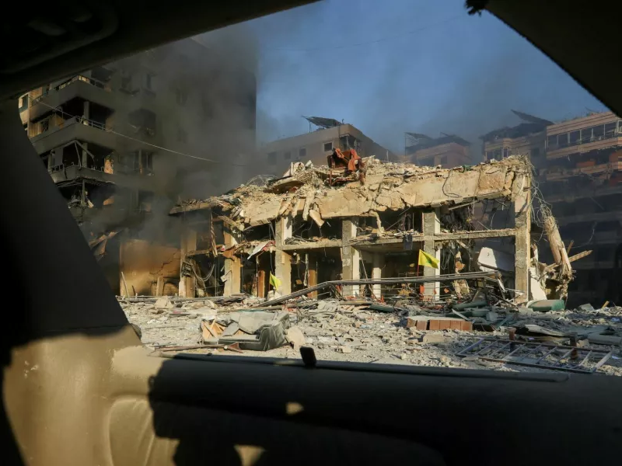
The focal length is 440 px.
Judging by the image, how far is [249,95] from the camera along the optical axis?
40397mm

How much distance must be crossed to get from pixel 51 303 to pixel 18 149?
88 cm

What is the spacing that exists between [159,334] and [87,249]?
8.48 metres

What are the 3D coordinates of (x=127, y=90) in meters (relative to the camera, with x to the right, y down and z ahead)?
(-13.07, -10.17, 32.08)

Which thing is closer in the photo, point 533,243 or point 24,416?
point 24,416

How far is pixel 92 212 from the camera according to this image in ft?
88.6

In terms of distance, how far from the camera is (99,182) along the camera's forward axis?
27.3 m

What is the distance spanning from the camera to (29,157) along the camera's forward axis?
102 inches

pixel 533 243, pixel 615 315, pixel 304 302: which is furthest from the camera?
pixel 533 243

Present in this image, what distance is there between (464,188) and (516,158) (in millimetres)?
2294

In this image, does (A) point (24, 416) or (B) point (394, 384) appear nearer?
(B) point (394, 384)

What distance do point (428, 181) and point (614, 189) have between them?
766 inches

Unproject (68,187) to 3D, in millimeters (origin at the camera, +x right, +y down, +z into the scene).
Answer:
(-14655, -2757, 27487)

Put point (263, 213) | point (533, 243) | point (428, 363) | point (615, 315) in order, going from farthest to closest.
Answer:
1. point (263, 213)
2. point (533, 243)
3. point (615, 315)
4. point (428, 363)

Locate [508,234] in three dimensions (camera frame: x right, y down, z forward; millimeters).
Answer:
(7980, 50, 17275)

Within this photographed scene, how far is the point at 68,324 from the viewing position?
2555 millimetres

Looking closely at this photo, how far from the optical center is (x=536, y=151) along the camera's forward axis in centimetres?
3738

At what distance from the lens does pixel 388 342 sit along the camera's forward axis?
8.51 m

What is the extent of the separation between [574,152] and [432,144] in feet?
57.1

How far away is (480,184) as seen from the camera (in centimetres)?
1777

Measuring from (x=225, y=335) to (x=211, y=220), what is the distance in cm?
1819

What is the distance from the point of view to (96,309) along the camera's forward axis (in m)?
2.68

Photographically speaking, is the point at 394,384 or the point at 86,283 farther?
the point at 86,283
